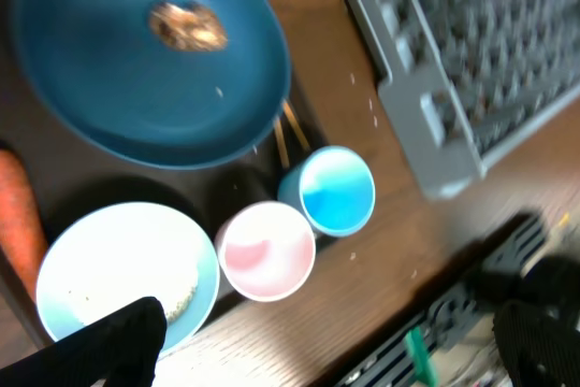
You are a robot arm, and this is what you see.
Query: If a vertical line through the gripper splits the frame and I delete the piece lacking the pink-lined cup at <264, 243>, is it the left or right piece that gets deleted?
Result: right
Query: In a left-right mirrored copy of this photo, which side shows the dark-blue plate at <172, 108>, left or right?
Result: right
Query: Suppose I mirror this picture across its vertical axis. Would the dark-blue plate at <172, 108> then appear on the left or right?
Result: right
Query: As the wrist camera sees it, which direction, left or right, takes the gripper away from contact with the pink-lined cup at <264, 243>?
Result: right
